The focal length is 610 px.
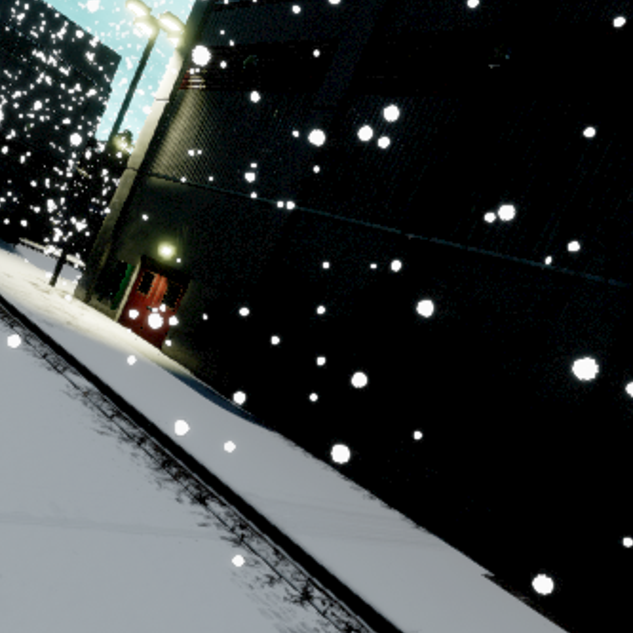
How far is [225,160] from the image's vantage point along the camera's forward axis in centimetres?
1802

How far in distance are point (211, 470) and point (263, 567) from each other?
1928mm

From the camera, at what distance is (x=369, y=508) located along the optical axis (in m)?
10.1

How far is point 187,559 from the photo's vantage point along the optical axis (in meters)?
5.58

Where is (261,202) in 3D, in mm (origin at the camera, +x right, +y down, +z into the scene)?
(-1558, -2921, 16306)

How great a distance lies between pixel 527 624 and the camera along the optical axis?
7901 millimetres

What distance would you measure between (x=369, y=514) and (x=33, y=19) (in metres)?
42.9

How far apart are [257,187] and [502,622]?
1235 centimetres

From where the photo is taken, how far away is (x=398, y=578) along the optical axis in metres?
7.22

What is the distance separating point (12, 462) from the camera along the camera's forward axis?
19.0ft

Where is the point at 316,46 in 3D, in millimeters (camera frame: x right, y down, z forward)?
(-152, -7006, 16970)

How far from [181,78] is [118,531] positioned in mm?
18539

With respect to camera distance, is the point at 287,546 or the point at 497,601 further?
the point at 497,601

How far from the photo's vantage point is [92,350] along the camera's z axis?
12.5 m

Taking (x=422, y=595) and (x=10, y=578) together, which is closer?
(x=10, y=578)

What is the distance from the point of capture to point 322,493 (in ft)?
31.7

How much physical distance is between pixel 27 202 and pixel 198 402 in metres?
22.7

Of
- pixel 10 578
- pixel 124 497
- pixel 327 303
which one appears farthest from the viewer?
pixel 327 303

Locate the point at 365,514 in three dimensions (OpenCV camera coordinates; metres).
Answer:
(0.74, 3.19, 9.65)

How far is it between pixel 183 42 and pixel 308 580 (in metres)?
19.6

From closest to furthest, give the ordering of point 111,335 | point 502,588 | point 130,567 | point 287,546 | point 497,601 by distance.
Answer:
point 130,567 < point 287,546 < point 497,601 < point 502,588 < point 111,335

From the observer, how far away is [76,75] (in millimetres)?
43271

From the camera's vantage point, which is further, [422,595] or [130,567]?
[422,595]
